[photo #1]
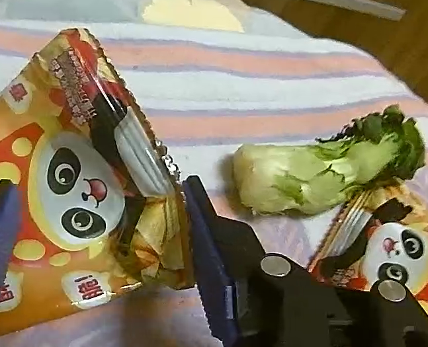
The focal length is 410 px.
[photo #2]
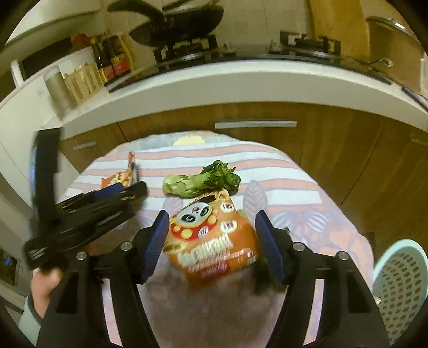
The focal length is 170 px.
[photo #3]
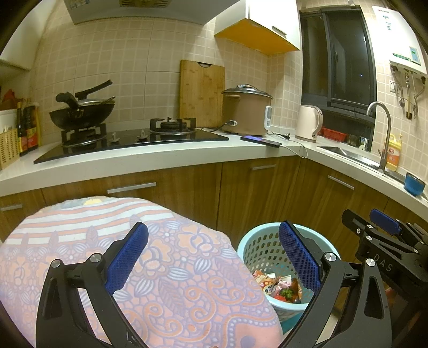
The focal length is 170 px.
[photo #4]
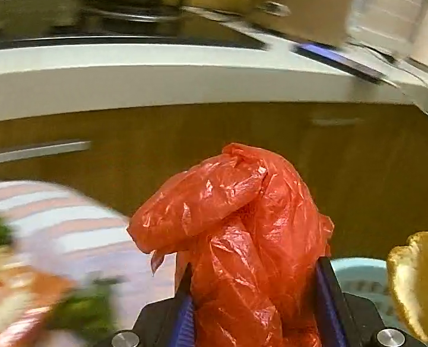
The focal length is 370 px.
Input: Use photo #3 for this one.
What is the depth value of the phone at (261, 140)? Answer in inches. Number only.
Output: 24.2
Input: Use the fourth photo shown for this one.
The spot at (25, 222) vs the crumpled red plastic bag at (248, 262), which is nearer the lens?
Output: crumpled red plastic bag at (248, 262)
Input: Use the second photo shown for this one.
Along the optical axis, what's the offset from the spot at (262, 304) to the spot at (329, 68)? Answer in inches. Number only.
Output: 3.3
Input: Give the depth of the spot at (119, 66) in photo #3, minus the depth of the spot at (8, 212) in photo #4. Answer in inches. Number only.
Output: 14.8
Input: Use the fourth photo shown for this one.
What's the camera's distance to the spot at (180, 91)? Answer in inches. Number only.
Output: 16.5
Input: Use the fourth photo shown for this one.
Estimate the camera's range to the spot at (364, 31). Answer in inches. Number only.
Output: 43.1
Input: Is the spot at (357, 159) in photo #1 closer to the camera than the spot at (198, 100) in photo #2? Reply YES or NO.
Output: YES
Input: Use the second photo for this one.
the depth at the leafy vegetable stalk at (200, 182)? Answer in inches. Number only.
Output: 7.4
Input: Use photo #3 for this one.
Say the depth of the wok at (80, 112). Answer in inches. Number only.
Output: 15.3
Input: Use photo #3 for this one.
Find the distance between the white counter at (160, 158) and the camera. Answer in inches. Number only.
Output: 16.6
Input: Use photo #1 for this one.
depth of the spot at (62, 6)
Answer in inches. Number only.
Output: 6.5
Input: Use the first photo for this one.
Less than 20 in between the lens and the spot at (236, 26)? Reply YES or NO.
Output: YES
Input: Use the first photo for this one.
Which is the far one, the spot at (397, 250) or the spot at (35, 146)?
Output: spot at (397, 250)
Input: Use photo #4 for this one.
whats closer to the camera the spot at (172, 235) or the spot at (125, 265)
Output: spot at (172, 235)
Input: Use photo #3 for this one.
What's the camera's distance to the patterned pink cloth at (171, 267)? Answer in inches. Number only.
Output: 8.7
